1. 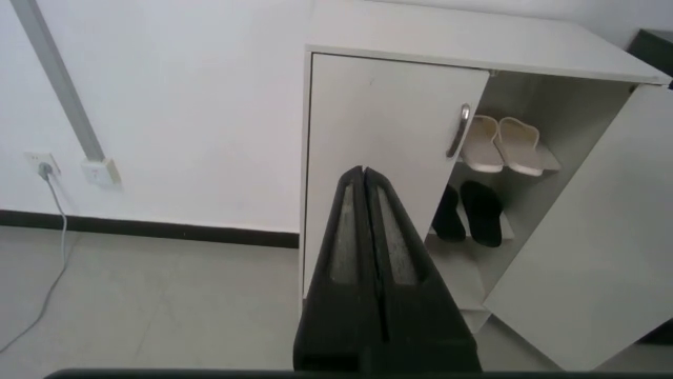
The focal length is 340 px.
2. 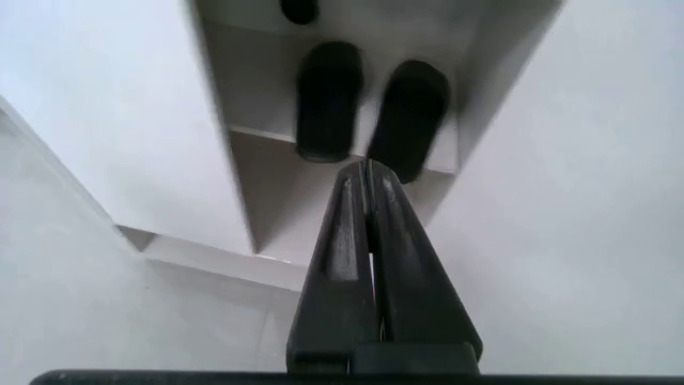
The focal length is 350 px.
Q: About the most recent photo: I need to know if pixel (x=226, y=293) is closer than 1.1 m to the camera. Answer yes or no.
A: Yes.
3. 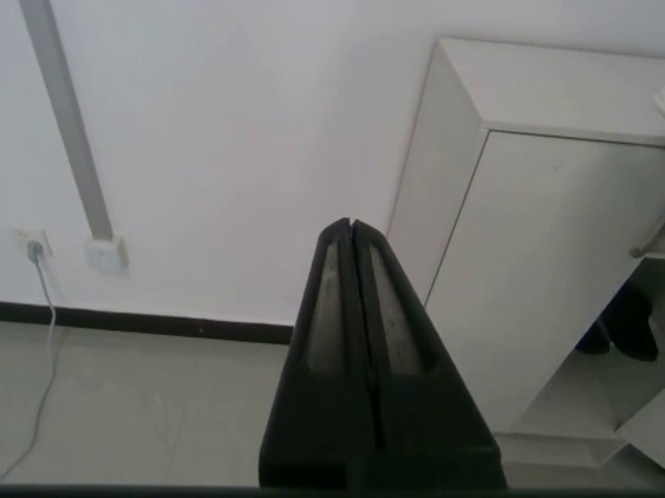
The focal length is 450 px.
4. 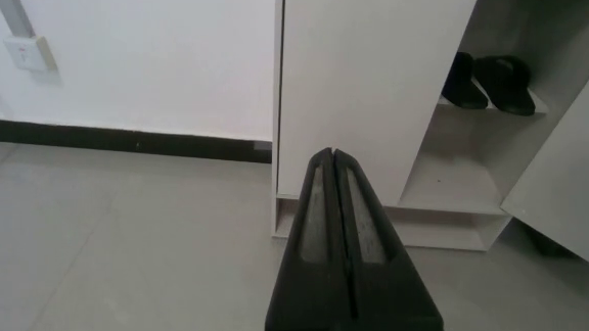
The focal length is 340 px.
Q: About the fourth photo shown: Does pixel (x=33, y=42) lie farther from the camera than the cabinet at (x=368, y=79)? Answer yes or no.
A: Yes.
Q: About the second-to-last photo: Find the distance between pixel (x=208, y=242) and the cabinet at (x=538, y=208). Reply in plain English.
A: Just about 0.610 m.
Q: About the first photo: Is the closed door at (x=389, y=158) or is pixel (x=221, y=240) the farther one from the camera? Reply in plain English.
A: Pixel (x=221, y=240), it's more distant.
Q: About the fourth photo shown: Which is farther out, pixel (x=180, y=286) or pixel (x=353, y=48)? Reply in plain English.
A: Pixel (x=180, y=286) is farther.
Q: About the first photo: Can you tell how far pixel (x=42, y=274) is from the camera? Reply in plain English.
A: That's 0.981 m.
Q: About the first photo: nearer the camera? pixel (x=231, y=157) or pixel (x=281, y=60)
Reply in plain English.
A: That's pixel (x=281, y=60).
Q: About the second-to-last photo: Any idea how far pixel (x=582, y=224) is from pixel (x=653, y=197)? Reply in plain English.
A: Around 0.070 m, point to point.
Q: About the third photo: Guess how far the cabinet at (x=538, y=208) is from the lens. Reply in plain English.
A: The camera is 0.488 m from the cabinet at (x=538, y=208).
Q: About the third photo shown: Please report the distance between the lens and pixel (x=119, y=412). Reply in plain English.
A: Estimated at 0.931 m.
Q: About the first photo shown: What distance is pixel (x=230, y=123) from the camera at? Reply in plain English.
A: It's 0.822 m away.
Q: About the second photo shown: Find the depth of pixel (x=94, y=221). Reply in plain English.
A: Maybe 0.795 m.
